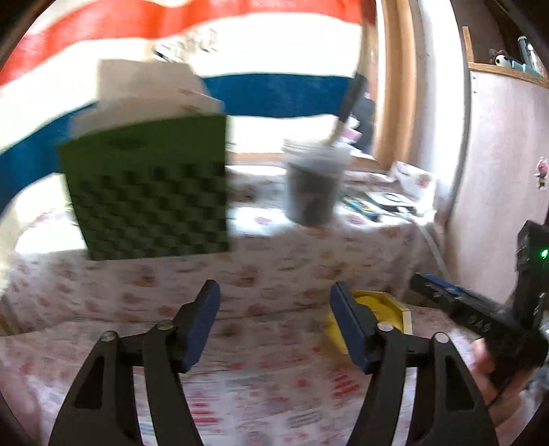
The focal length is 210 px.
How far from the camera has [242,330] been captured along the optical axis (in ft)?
0.904

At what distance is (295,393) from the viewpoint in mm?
192

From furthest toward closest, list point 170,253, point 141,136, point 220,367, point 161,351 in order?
point 220,367 > point 170,253 > point 141,136 > point 161,351

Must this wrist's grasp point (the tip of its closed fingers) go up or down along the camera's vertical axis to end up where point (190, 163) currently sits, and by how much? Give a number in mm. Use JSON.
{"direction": "up", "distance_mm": 87}

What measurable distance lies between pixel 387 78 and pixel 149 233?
0.514m

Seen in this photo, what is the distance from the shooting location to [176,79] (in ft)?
0.511

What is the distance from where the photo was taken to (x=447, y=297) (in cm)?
12.9

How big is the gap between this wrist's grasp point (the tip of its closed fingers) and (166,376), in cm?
9.0

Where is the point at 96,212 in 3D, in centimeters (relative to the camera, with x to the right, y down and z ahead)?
(-16.5, -1.5, 14.6)

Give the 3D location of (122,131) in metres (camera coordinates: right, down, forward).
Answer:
(-0.118, -0.077, 0.121)

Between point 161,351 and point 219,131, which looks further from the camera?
point 219,131

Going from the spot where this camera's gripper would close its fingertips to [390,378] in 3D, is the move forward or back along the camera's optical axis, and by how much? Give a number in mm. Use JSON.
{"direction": "back", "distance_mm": 85}

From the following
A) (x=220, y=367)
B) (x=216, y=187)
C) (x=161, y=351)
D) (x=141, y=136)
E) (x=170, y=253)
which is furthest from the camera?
(x=220, y=367)

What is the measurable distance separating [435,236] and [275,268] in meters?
0.306

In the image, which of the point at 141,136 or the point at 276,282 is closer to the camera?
the point at 141,136

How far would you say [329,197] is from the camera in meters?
0.256

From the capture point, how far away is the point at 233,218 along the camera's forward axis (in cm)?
26.4

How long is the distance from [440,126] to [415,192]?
163 millimetres

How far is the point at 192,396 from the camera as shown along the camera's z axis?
175mm

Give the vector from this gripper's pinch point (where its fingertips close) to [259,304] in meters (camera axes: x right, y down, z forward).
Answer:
(-0.019, 0.074, 0.160)

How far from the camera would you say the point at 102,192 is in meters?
0.139

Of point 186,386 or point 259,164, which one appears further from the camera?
point 259,164

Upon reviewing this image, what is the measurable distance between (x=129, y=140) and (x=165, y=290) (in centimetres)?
18.7

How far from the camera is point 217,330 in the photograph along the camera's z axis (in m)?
0.271

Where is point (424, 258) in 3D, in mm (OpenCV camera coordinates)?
(321, 61, 358)

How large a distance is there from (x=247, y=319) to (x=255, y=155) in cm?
26.6

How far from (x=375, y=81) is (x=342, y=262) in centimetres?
39.6
